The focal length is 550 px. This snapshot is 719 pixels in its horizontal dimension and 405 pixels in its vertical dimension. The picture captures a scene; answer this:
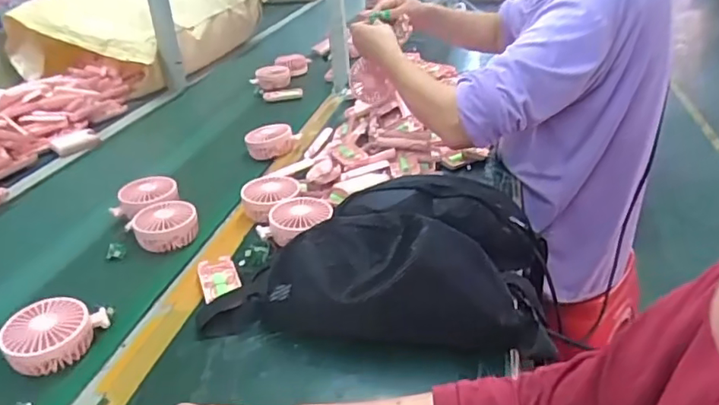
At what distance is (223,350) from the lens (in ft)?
1.972

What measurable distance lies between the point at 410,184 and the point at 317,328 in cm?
22.0

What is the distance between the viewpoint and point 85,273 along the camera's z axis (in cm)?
70.2

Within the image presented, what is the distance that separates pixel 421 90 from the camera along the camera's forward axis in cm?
83.3

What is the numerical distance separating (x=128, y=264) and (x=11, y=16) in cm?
88.1

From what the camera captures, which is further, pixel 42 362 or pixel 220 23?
pixel 220 23

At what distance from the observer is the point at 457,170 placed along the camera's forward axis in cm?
94.0

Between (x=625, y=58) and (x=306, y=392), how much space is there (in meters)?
0.603

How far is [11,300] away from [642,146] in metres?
0.977

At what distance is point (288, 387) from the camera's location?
0.573m

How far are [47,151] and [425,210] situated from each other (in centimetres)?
77.6

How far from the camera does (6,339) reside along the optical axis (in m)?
0.576

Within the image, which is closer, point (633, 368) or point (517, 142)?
point (633, 368)

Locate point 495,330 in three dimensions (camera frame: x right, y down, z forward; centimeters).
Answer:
(14.4, 13.5, 58.7)

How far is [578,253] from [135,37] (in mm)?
1495

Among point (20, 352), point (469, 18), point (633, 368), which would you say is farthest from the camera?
point (469, 18)

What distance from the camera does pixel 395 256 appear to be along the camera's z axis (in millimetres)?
594

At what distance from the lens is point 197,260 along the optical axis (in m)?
0.731

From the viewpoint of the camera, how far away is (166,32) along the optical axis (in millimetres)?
1326

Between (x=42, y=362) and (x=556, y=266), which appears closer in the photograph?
(x=42, y=362)

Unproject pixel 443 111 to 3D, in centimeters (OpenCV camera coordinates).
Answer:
(12.4, -13.4, 81.6)

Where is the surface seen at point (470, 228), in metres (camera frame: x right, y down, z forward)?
(0.143, 0.034, 0.713)

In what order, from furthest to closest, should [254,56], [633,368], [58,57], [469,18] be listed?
[254,56]
[58,57]
[469,18]
[633,368]
